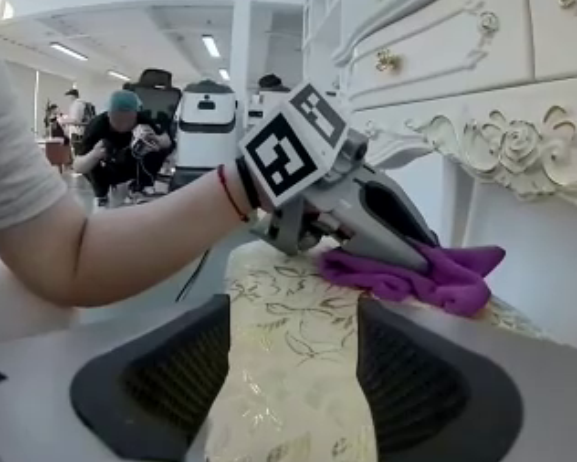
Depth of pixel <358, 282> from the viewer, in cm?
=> 23.7 cm
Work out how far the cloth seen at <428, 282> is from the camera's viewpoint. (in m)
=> 0.215 m
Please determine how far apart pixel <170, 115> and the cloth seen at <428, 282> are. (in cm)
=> 267.2 cm
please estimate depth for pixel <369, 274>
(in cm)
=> 23.6 cm
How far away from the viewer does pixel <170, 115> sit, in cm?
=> 231.7 cm
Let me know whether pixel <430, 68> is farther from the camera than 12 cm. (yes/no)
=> yes
